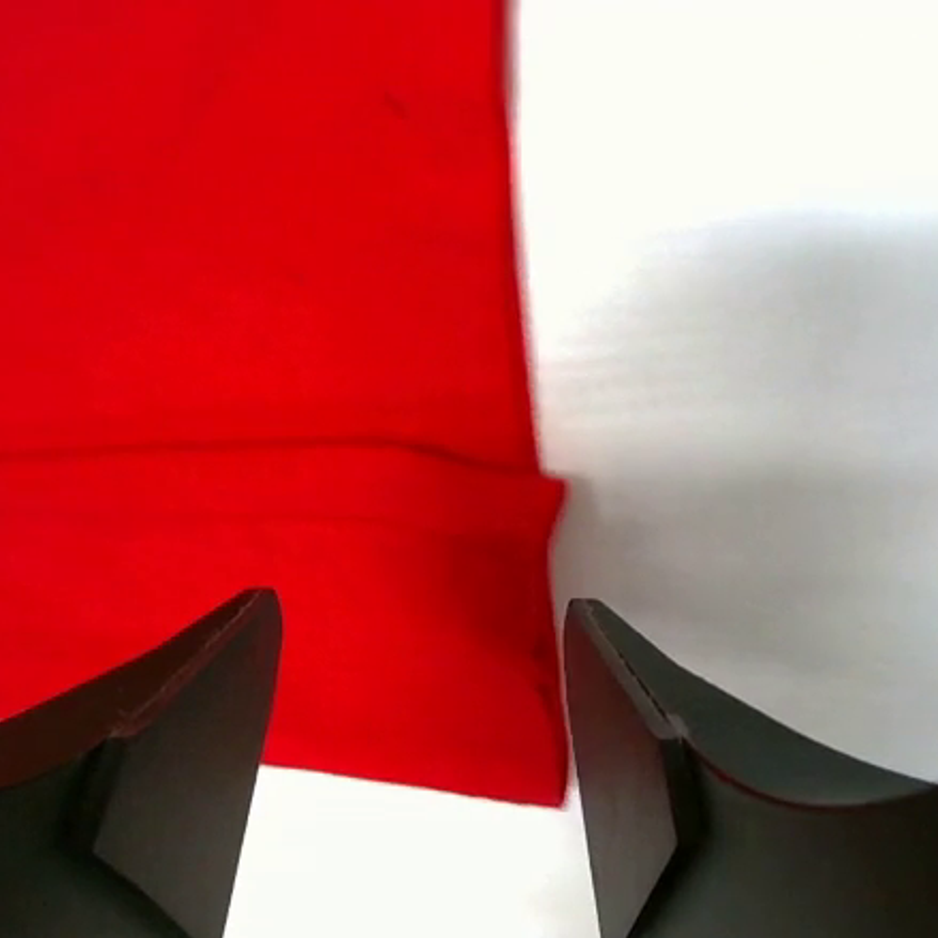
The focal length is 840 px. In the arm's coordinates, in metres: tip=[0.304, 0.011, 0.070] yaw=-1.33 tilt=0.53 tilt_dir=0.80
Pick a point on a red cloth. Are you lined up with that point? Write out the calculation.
Red cloth: pixel (146, 289)
Spot straight below the gripper: (503, 490)
Offset right in the image ≈ -0.093 m
Offset up in the image ≈ 0.042 m
Image right, in the arm's axes = (cos(yaw), sin(yaw)) = (cos(-1.33), sin(-1.33)) = (0.238, -0.971)
Image up, in the arm's axes = (-sin(yaw), cos(yaw)) = (0.971, 0.238)
Move = offset right · image right + offset up · image up = -0.093 · (0.238, -0.971) + 0.042 · (0.971, 0.238) = (0.019, 0.100) m
New position = tip + move = (0.304, 0.011) + (0.019, 0.100) = (0.323, 0.111) m
Length of the move = √(0.019² + 0.100²) = 0.102 m
Lined up (within 0.02 m)? 0.102 ≥ 0.02, so no
